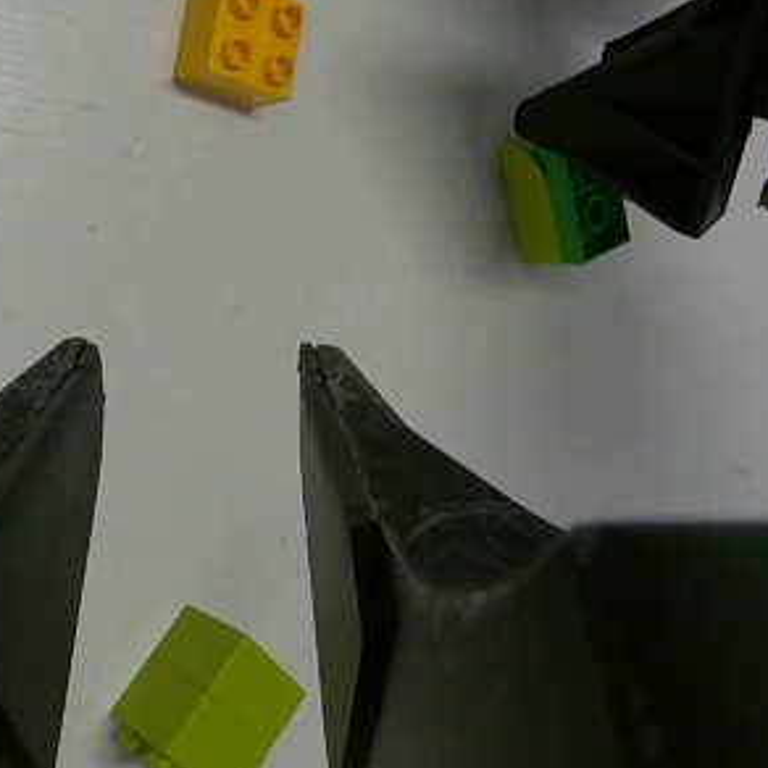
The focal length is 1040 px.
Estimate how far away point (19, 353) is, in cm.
28.6
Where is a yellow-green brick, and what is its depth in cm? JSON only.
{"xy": [203, 703], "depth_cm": 28.4}
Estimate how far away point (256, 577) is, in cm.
33.3
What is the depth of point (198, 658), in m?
0.296
